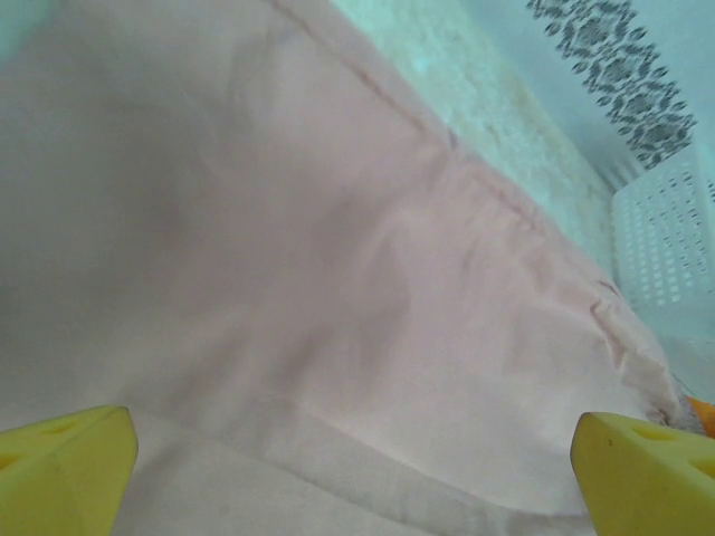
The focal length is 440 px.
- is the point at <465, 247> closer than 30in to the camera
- yep
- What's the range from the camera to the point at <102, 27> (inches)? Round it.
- 7in
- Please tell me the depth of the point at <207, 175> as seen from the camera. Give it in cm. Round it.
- 20cm
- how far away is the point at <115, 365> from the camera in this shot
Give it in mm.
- 157mm
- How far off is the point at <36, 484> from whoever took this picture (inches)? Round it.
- 3in
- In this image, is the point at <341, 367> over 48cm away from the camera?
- nope
